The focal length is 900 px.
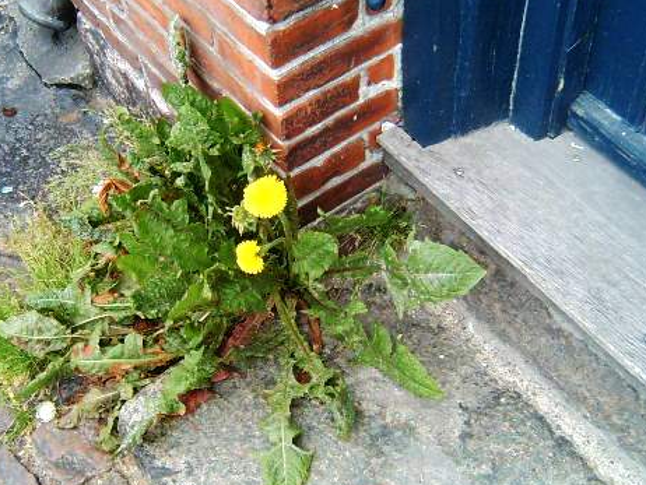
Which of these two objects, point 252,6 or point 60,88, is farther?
point 60,88

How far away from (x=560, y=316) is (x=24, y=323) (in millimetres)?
1253

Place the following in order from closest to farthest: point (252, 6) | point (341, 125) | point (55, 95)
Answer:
point (252, 6) → point (341, 125) → point (55, 95)

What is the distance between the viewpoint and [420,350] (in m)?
2.08

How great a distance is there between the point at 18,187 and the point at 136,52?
1.80 feet

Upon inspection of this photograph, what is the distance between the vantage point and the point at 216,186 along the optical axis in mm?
2054

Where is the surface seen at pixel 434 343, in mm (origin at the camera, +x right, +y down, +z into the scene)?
(257, 233, 2096)

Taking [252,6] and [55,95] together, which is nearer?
[252,6]

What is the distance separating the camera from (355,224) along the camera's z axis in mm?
2100

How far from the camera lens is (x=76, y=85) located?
117 inches

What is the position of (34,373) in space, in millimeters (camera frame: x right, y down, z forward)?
(-734, 334, 2248)

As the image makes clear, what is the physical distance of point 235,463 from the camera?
196 cm

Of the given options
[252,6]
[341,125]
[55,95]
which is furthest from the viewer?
[55,95]

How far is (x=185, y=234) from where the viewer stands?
1913 mm

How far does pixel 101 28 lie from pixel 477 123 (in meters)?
1.29

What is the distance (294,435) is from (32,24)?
1918mm

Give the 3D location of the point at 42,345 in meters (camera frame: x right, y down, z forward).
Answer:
(-0.69, 0.25, 2.18)

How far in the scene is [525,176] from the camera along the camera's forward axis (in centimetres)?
207

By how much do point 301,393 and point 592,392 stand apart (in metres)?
0.61

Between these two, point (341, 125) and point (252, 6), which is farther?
point (341, 125)

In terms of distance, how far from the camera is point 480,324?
2.11m

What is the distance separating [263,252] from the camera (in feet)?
6.33

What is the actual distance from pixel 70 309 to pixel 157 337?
0.23 meters
